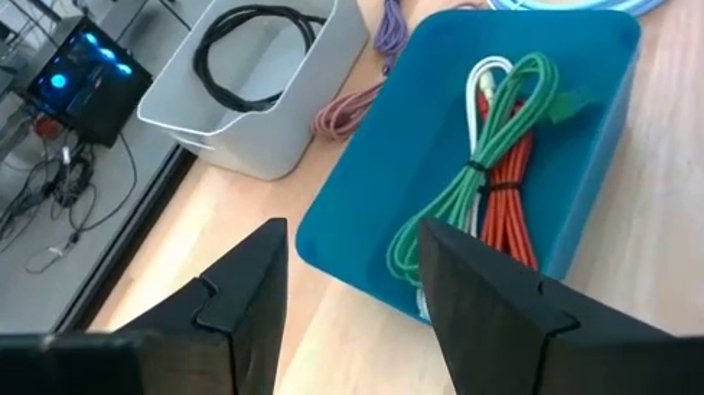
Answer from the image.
Measured from the fingertips, the blue bin at (407, 153) is 21.5 cm away.
